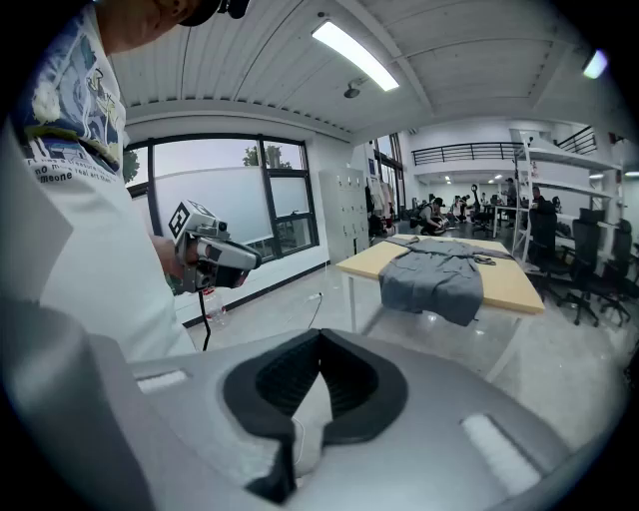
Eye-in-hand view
Give me the range from the camera to the grey garment at x=434, y=274. A rough figure will do. Say it as you would aloud.

Fifty-seven centimetres.

Guess how far the point at x=326, y=125 is from the lens. A rough figure will do. Say it as you would aloud.

Two hundred forty-nine centimetres.

Say whether the point at x=266, y=263 is located less than 100 centimetres from the camera that shot this. Return a boolean.

False

